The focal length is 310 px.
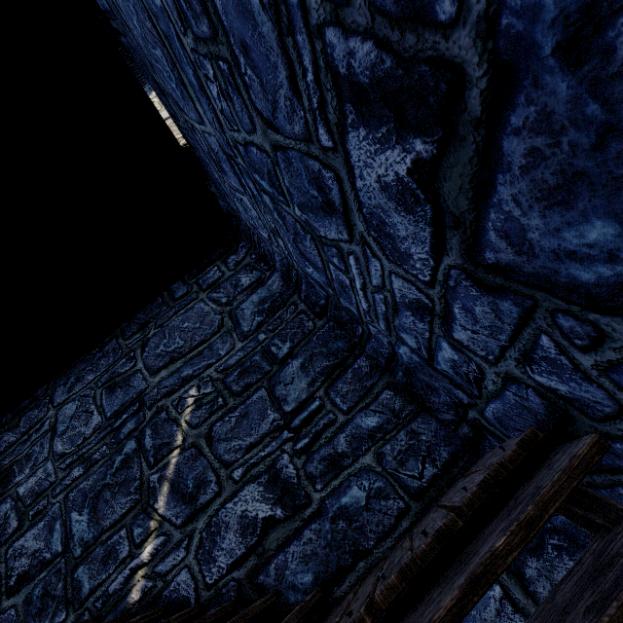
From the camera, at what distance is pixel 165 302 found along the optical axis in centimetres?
514

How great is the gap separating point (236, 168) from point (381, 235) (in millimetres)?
2089

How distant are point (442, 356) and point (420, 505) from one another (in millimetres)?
1606

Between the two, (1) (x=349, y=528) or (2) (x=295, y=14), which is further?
(1) (x=349, y=528)

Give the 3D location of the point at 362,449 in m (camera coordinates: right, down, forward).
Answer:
(0.53, 1.44, 3.25)

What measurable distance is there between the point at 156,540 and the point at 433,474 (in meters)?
3.00

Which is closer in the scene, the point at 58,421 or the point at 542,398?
the point at 542,398

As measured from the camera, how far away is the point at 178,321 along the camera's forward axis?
4848 millimetres

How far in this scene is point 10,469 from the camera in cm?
431

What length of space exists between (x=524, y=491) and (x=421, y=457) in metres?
1.82

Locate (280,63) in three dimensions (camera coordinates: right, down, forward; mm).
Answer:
(-138, -1114, 1400)

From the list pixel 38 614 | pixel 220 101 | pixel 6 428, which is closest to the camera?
pixel 220 101

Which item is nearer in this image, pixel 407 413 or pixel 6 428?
pixel 407 413

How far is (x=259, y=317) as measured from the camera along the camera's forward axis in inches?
176

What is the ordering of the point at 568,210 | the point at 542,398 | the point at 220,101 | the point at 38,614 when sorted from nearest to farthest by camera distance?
the point at 568,210 → the point at 542,398 → the point at 220,101 → the point at 38,614

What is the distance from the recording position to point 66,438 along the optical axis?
4.32 m

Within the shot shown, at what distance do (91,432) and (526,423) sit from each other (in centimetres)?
500

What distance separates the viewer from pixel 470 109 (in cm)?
87

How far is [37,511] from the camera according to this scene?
3891 millimetres

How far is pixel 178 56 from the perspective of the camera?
7.59 feet

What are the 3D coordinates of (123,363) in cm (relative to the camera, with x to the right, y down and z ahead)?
(-286, 79, 473)

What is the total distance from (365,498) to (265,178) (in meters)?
3.11

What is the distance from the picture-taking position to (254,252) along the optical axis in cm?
502
